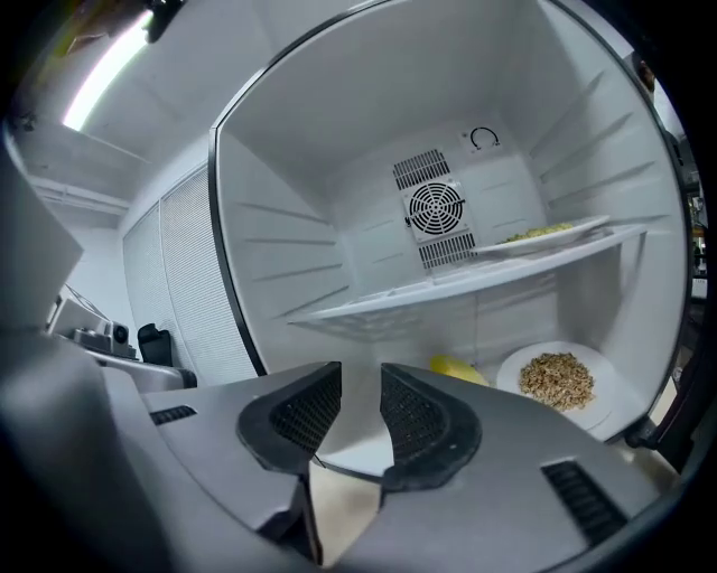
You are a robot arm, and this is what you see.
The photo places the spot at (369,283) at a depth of 30.2 cm.
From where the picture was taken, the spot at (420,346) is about 28.1 cm away.
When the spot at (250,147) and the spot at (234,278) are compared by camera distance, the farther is the spot at (250,147).
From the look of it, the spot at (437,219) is 23.5 cm from the camera.
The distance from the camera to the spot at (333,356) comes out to 21.2 cm.
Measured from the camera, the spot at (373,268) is 29.5 cm away.
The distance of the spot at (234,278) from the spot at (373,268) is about 21.4 cm.
